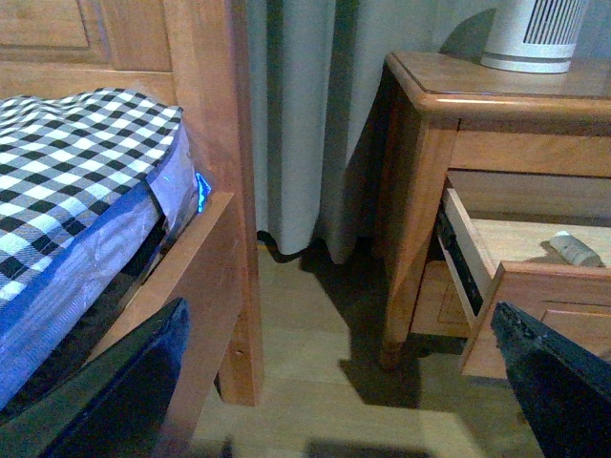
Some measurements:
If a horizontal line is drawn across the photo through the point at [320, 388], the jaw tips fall above it.
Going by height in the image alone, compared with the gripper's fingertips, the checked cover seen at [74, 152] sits higher.
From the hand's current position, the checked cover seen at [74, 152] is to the left.
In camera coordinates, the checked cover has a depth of 0.27 meters.
